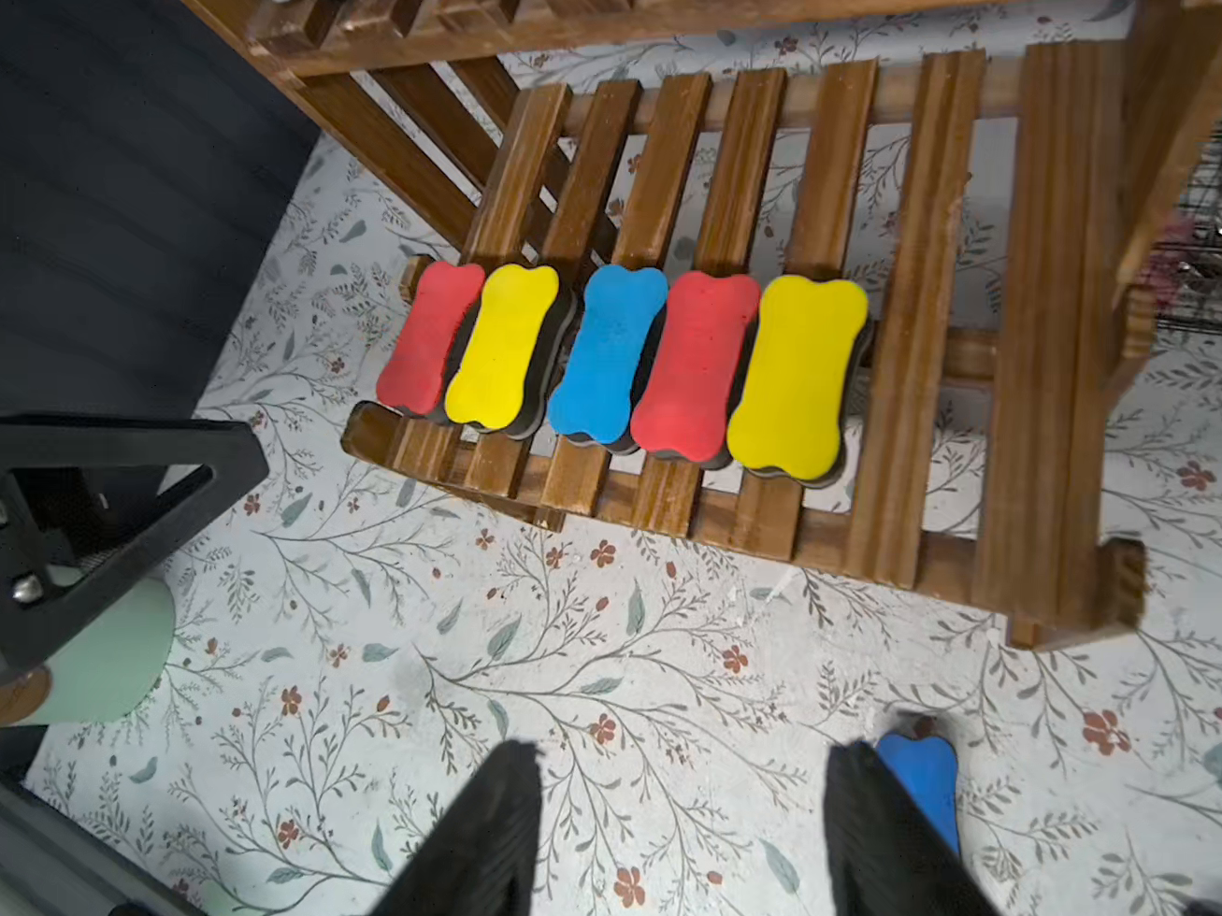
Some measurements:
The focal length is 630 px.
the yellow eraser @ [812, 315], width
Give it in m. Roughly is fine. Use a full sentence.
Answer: The real width of the yellow eraser @ [812, 315] is roughly 0.04 m.
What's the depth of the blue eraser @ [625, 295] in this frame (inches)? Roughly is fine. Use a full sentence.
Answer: The blue eraser @ [625, 295] appears at a camera distance of 10 in.
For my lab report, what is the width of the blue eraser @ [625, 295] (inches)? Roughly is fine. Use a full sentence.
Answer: For the blue eraser @ [625, 295], the width is 1 in.
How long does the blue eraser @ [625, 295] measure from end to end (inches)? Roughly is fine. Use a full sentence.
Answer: The overall length of the blue eraser @ [625, 295] works out to 3 in.
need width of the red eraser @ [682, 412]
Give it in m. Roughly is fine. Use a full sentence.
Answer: The estimated width of the red eraser @ [682, 412] is 0.03 m.
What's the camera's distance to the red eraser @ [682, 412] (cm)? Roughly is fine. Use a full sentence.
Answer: The red eraser @ [682, 412] sits 24 cm from the camera.
